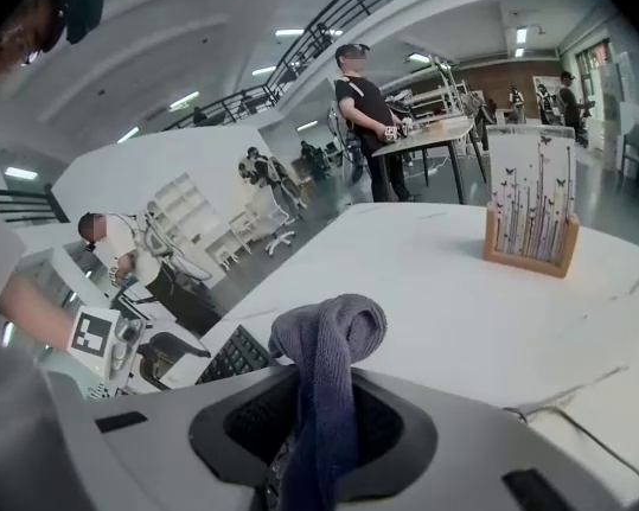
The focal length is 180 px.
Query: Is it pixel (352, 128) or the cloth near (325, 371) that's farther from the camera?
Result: pixel (352, 128)
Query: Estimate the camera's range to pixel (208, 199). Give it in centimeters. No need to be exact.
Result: 287
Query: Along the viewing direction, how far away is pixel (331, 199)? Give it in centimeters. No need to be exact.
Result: 319
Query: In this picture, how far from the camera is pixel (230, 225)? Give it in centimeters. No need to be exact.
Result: 303
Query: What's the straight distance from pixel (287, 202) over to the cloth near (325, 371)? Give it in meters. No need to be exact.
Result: 3.22
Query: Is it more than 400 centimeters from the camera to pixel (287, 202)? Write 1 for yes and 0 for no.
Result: 0
